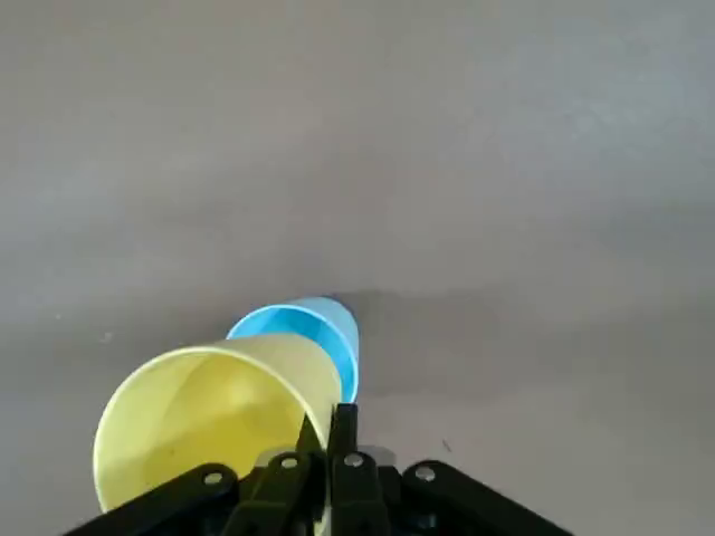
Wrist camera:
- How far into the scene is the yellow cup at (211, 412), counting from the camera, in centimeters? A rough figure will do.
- Maybe 19 cm.
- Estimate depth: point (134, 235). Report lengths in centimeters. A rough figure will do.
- 33 cm, roughly.
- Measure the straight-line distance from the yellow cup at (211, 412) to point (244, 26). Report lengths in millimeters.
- Roughly 259 mm in a straight line.
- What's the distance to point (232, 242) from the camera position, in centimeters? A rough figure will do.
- Maybe 32 cm.
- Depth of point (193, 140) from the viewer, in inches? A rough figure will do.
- The depth is 12 in.
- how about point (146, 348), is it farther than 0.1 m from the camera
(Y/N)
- Y
